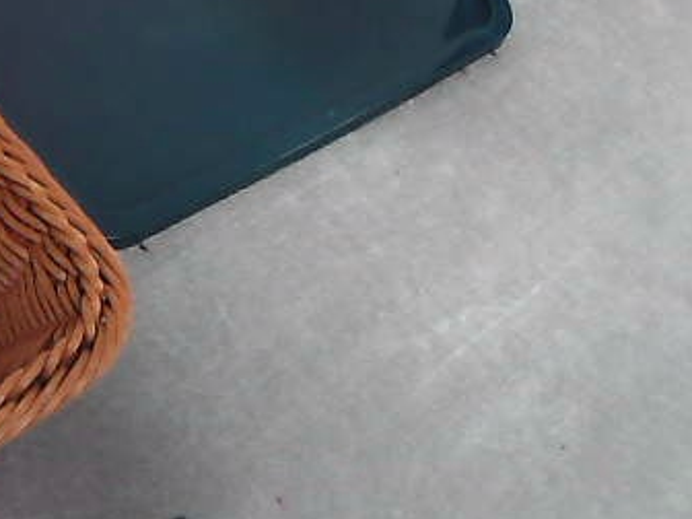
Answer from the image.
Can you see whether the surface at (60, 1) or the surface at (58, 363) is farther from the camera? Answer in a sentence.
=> The more distant is the surface at (60, 1).
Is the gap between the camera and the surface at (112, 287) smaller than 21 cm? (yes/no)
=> no
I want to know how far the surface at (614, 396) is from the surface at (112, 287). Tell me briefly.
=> 22.5 cm
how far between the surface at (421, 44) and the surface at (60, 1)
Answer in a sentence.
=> I get 16.2 cm.
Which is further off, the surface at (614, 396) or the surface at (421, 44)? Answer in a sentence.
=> The surface at (421, 44) is more distant.
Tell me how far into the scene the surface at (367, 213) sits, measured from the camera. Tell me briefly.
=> 41.3 cm, roughly.
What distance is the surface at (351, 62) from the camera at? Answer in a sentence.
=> It's roughly 44.7 cm from the lens.
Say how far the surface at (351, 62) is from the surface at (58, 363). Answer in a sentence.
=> My estimate is 22.4 cm.
